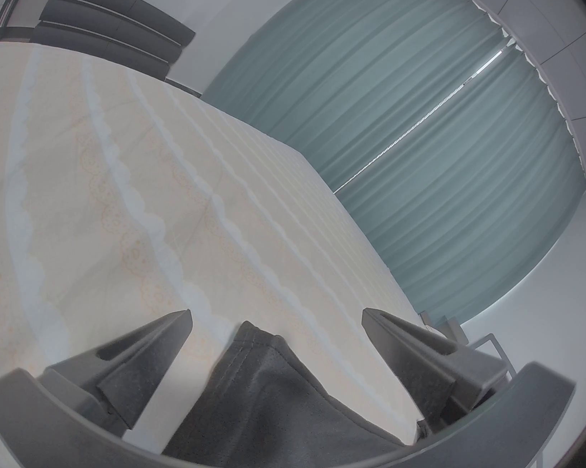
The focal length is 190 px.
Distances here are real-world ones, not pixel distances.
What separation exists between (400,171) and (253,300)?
4.773ft

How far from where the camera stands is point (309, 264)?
0.848ft

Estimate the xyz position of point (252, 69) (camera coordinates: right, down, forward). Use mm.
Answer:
(-342, -1500, 1305)

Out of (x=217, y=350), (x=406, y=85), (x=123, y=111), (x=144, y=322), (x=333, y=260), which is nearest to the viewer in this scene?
(x=144, y=322)

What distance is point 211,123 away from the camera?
297mm

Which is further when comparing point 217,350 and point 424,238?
point 424,238

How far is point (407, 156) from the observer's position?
46.62 inches

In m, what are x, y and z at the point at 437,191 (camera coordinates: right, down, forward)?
(1.086, -0.299, 1.172)

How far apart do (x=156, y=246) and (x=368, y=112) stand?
61.63 inches

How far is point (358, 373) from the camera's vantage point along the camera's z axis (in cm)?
19.0

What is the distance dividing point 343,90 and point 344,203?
0.903 m

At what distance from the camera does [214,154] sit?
234mm

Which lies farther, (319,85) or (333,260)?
(319,85)

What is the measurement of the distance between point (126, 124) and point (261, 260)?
198 mm

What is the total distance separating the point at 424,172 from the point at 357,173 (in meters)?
0.509

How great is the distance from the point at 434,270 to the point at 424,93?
1.384 meters

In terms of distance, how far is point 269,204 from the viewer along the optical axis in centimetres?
27.4

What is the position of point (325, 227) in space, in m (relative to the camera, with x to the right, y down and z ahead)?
(0.076, -0.015, 0.439)

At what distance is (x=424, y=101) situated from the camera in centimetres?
102.4

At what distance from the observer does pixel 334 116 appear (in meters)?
1.267

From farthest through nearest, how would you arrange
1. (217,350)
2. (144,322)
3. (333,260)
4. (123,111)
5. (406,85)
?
(406,85), (333,260), (123,111), (217,350), (144,322)

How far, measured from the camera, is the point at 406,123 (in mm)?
1122

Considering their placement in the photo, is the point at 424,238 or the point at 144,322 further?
the point at 424,238
